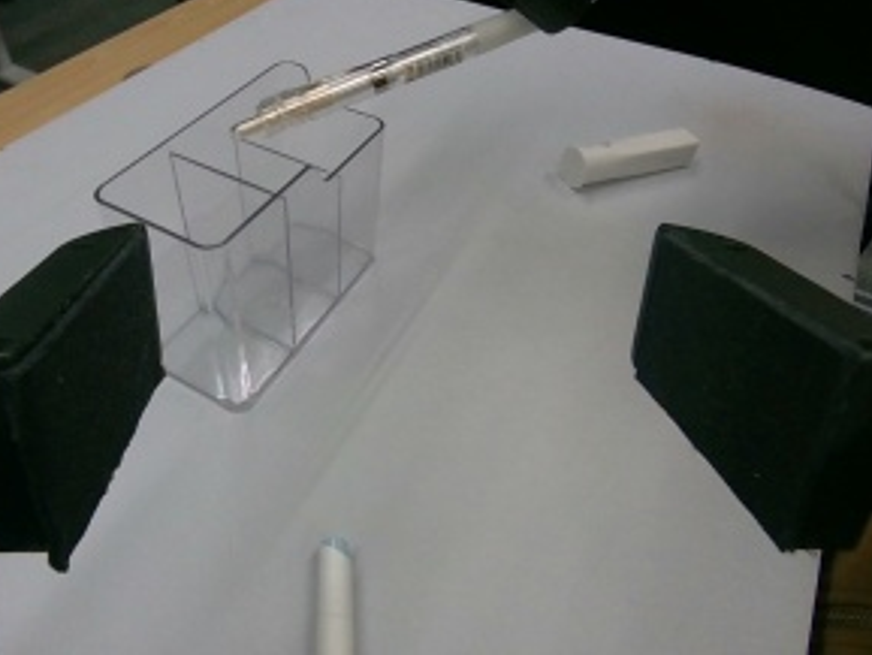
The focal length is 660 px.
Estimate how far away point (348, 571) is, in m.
0.239
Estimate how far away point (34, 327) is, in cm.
7.3
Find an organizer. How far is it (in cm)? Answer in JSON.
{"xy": [230, 288], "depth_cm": 24.4}
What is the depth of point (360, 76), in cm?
23.0
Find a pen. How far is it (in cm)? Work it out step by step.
Position in the image: (393, 70)
Opposite edges: (237, 128), (526, 20)
Apparent size = √((526 - 237)² + (128 - 20)²) = 309 px
Real size ≈ 11.6 cm
Distance = focal length · real size / apparent size = 660 · 11.6 / 309 = 24.8 cm
